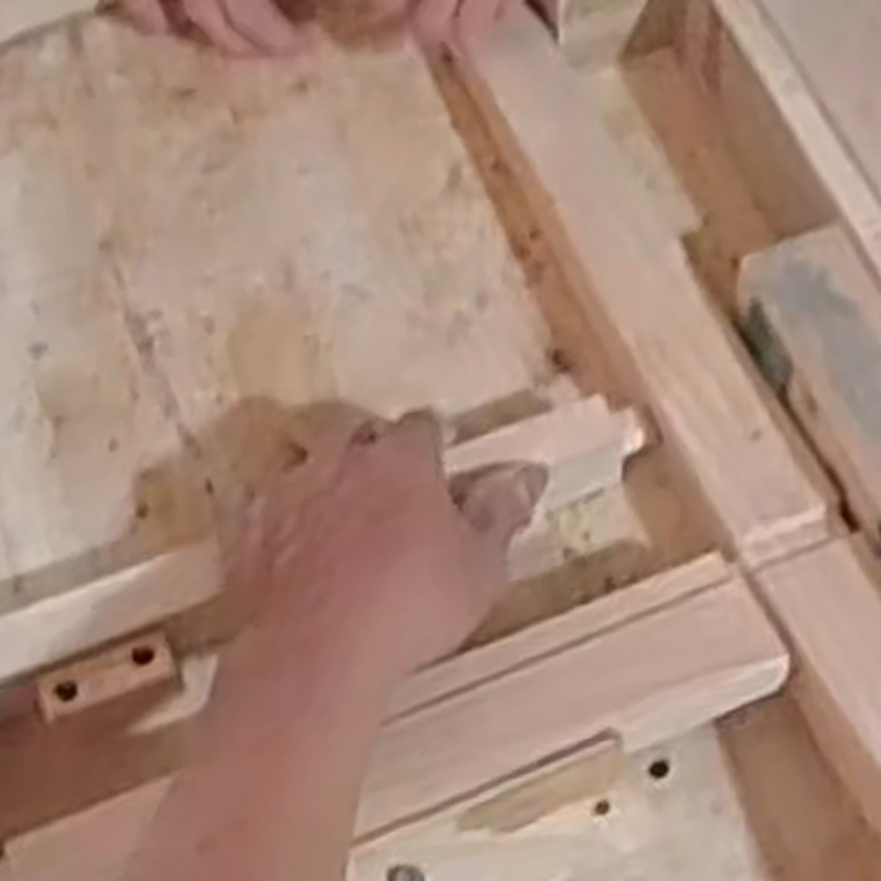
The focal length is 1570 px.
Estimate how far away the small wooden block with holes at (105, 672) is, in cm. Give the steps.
Edge pixels: (35, 702), (174, 652)
Physical size: about 5.7 cm
Size in pixels = sqrt((174 - 35)^2 + (702 - 652)^2) = 148 px
Distance = focal length * physical size / size in pixels = 1570 * 5.7 / 148 = 60.5 cm
